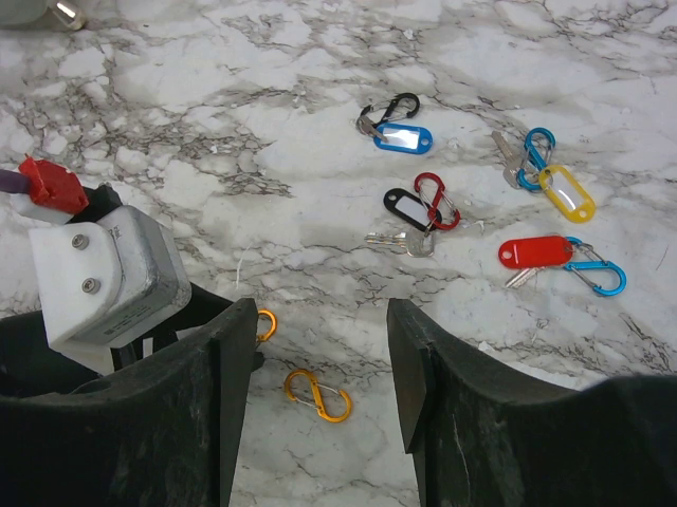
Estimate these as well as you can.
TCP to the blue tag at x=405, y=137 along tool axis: 8.2 inches
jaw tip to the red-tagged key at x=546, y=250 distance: 8.2 inches
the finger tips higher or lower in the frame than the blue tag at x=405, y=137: Lower
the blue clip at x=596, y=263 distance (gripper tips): 8.9 inches
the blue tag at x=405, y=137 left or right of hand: Right
